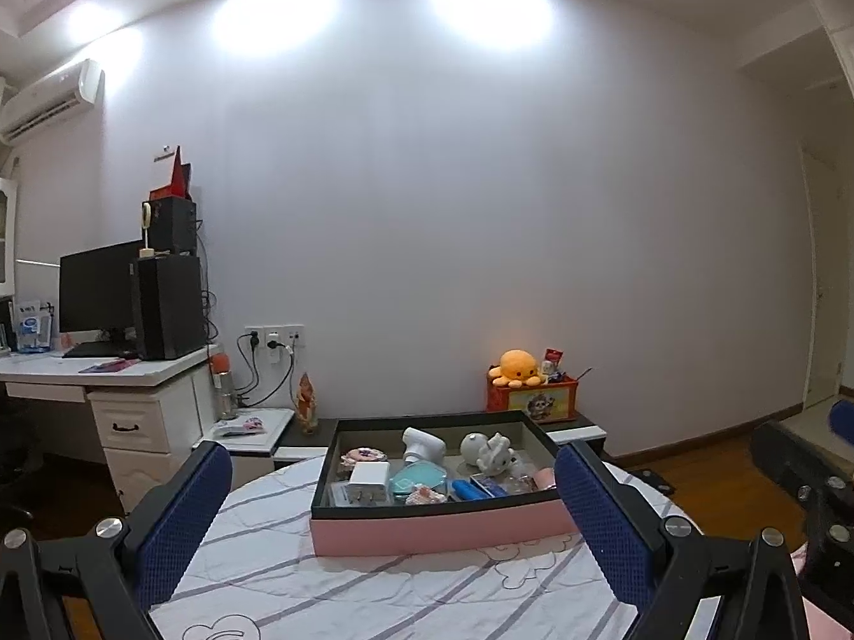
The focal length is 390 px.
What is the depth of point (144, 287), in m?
1.173
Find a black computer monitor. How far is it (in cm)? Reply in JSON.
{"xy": [93, 277], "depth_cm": 133.5}
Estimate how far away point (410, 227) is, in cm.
151.4
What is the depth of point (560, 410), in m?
1.393
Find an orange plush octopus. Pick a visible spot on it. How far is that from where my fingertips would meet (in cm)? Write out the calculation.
Where the fingertips would meet: at (388, 432), depth ≈ 13.1 cm
Orange plush octopus: at (517, 366), depth ≈ 138.2 cm
Ahead = object depth − fingertip depth = 138.2 − 13.1 = 125.1 cm
Right of the fingertips ≈ 47.1 cm
Down from the fingertips ≈ 9.9 cm
Distance = √(ahead² + right² + down²) = √(125.1² + 47.1² + 9.9²) = 134.0 cm
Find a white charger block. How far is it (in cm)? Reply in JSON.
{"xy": [368, 481], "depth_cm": 38.0}
